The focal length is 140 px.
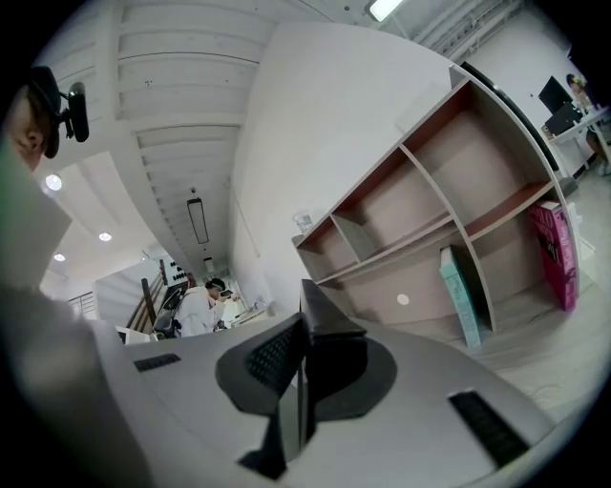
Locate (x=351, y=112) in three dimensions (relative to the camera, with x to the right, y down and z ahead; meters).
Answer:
(0.170, -0.514, 0.443)

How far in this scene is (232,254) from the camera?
3.160 meters

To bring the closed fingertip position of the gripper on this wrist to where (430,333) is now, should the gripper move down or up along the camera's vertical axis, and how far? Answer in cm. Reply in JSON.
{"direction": "down", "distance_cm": 25.2}

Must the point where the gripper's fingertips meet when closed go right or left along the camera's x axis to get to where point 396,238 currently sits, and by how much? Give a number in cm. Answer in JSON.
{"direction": "right", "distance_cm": 32.5}

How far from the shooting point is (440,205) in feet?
1.104

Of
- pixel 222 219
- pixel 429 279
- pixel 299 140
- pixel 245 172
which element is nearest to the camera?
pixel 429 279

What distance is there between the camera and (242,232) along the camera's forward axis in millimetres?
1992

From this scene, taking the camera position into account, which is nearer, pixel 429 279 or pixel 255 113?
pixel 429 279

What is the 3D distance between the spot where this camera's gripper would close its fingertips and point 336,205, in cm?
43.0

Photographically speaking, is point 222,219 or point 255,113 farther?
point 222,219

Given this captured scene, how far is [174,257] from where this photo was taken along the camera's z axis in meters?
2.554

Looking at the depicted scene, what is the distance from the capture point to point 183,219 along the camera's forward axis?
2.061m

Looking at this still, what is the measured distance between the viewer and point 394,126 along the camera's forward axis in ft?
1.170

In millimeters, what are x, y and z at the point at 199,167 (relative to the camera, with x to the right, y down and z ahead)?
(-1410, -984, 1479)

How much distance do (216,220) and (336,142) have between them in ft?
9.240

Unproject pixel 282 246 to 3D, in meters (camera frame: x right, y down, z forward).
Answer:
(-0.211, 0.024, 1.148)

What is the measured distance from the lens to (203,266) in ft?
12.568

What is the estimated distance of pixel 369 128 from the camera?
0.419 m

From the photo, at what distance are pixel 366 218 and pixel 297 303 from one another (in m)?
0.963

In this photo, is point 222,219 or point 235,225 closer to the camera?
point 235,225

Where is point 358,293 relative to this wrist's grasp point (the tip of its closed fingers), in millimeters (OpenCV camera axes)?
(251, 190, 559)

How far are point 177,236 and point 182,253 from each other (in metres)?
0.579

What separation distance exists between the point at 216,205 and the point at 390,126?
2682 millimetres

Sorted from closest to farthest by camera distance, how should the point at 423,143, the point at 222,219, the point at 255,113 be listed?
the point at 423,143 < the point at 255,113 < the point at 222,219

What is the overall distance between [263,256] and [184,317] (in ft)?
3.193

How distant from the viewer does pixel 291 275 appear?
1152 millimetres

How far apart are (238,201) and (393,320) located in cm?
205.9
